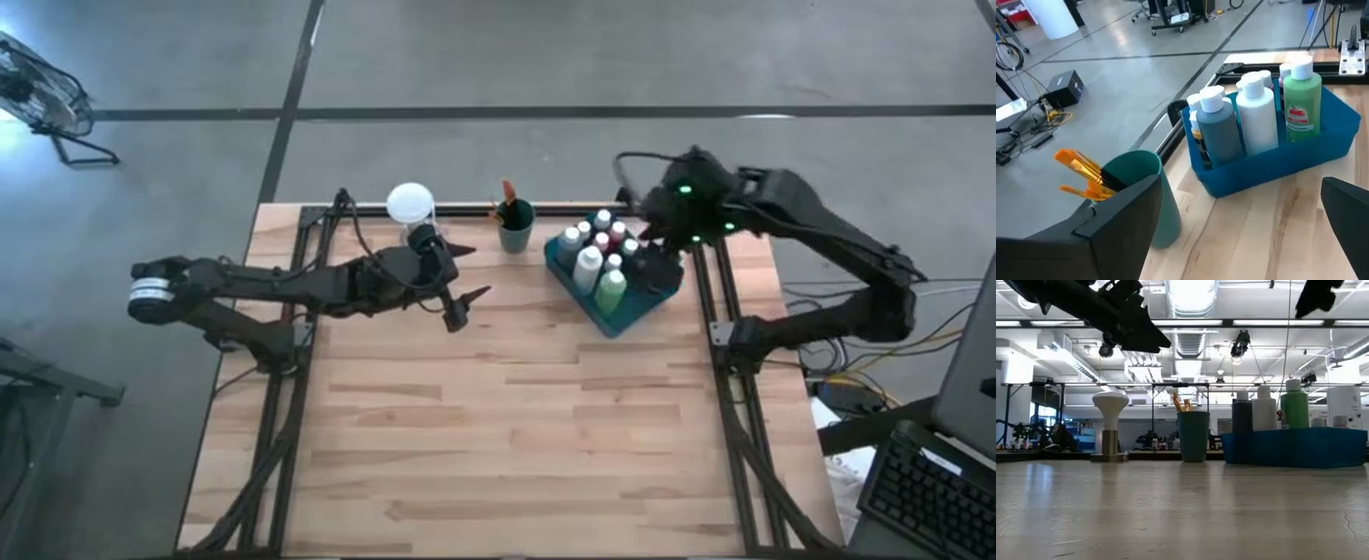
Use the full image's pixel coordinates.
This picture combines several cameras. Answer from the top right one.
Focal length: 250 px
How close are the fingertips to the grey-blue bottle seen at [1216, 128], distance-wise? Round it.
Something like 8 in.
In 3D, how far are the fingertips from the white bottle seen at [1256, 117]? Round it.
roughly 9 in
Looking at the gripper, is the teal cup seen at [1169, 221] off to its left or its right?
Pretty sure it's left.
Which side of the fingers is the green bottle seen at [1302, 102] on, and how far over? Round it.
From here, 4 in to the right.
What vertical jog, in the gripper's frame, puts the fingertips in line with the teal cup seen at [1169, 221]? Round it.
6 in down in the wrist view.
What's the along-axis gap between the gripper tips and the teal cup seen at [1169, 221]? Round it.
About 7 in, forward only.
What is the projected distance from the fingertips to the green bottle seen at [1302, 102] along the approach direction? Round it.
9 in.
